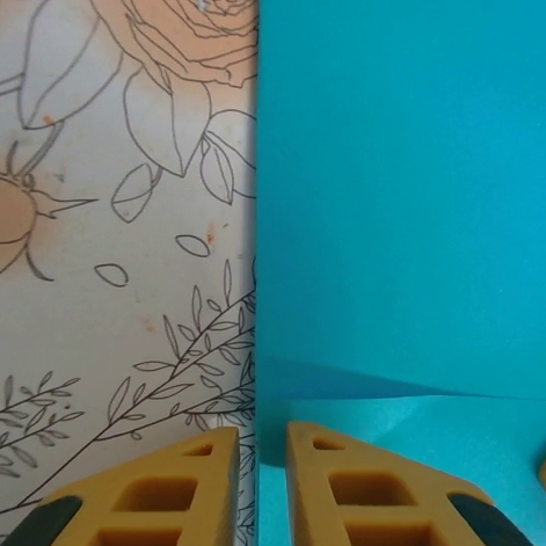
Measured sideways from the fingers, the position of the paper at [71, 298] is 3.2 centimetres left.
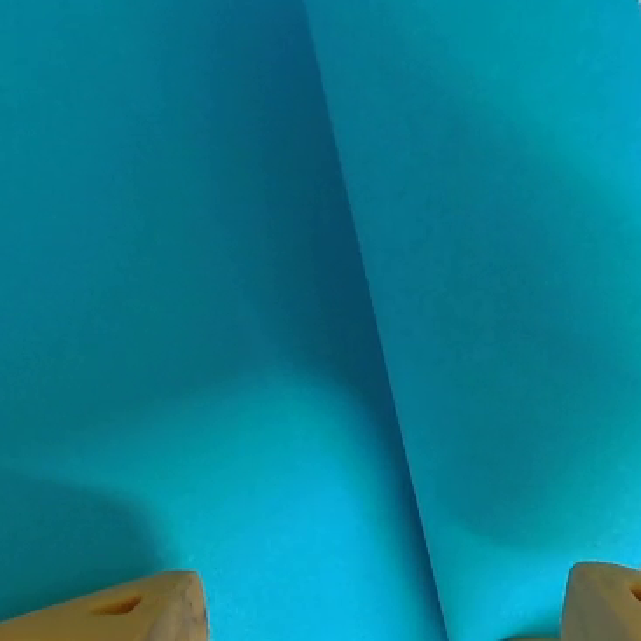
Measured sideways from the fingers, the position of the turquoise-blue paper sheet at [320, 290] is 1.0 centimetres left.
